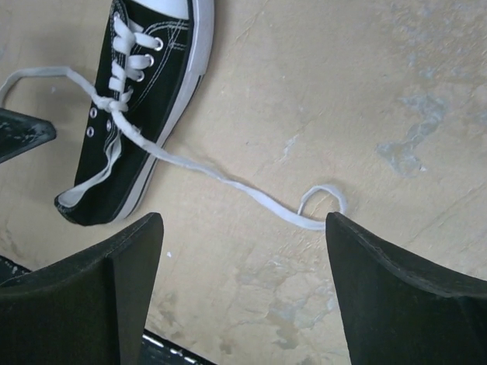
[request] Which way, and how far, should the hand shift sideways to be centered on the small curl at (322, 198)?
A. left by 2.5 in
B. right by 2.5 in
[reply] B.
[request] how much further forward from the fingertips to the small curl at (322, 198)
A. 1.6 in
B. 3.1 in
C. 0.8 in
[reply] B.
